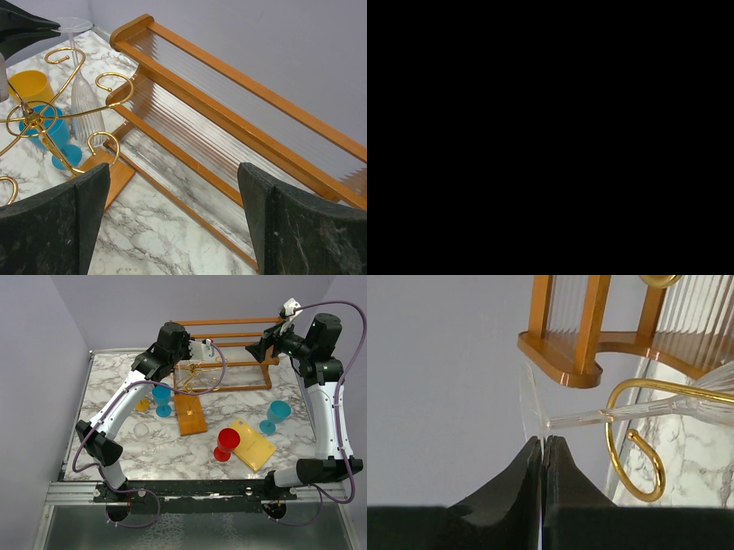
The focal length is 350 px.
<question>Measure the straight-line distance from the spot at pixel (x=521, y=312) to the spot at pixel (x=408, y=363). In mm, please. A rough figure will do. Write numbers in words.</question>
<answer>One hundred sixty-four millimetres</answer>
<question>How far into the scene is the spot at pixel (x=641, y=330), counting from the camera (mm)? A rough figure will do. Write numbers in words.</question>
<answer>Three hundred ninety millimetres</answer>
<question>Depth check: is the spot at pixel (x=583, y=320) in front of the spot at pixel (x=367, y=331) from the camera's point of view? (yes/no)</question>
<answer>Yes</answer>
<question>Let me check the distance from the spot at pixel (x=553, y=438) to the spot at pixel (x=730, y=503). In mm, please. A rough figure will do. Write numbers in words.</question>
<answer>Four hundred fifty-five millimetres</answer>
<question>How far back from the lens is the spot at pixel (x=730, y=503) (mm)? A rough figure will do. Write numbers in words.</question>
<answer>Four hundred ninety-seven millimetres</answer>
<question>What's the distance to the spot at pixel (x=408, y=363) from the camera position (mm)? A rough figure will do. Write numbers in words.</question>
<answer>Four hundred fifty-seven millimetres</answer>
